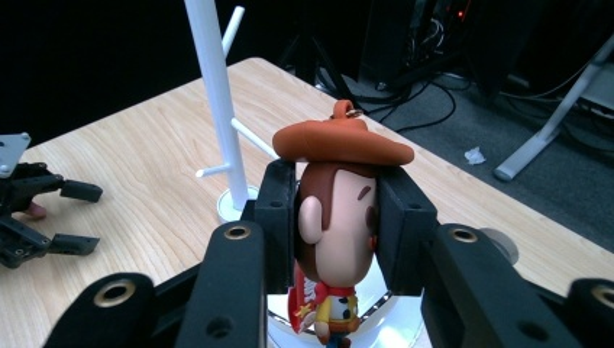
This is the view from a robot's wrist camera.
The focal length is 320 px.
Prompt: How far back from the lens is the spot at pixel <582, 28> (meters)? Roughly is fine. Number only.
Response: 1.46

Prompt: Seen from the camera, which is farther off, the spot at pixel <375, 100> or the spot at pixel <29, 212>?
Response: spot at pixel <375, 100>

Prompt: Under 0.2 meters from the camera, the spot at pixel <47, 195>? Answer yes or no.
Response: No.

